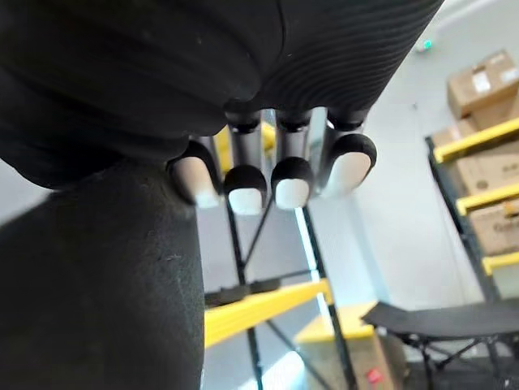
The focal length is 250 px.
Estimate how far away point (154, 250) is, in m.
0.06
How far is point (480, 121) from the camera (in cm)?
142.9
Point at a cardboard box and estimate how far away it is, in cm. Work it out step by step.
Pixel: (491, 81)
Edges: (473, 67), (491, 103)
Size in the image = √((491 − 473)² + (103 − 67)²) = 40 px
True size ≈ 23.2 cm
Distance = focal length × true size ÷ size in the image = 250 × 23.2 ÷ 40 = 145.0 cm
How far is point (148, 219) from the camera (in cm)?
6.4
